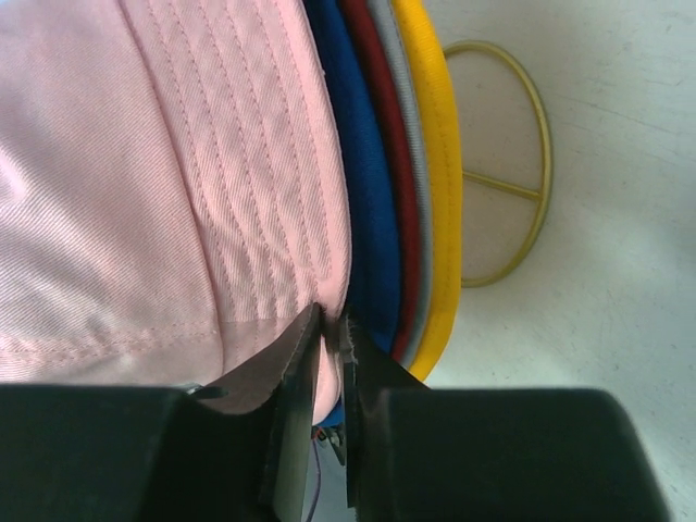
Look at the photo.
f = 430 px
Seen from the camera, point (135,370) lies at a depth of 14 cm.
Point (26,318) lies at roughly 12 cm from the camera.
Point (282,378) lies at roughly 8 cm from the camera.
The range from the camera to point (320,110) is 11 cm.
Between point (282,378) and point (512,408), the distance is 6 cm.
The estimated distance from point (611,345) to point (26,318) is 22 cm.
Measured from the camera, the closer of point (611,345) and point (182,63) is point (182,63).
